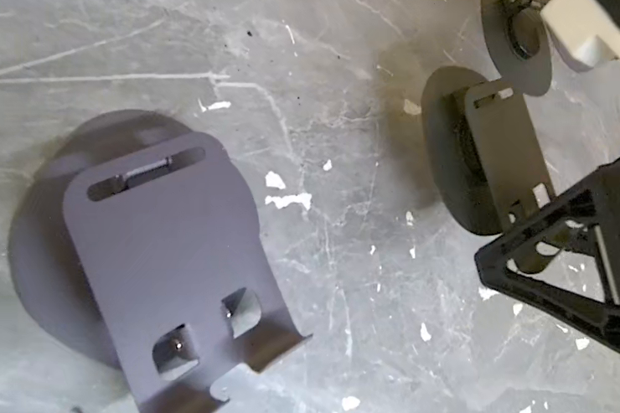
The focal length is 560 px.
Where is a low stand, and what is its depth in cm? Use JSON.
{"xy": [172, 279], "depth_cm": 18.5}
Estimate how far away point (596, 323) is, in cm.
21.7
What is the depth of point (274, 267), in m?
0.23
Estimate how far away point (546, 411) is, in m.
0.33
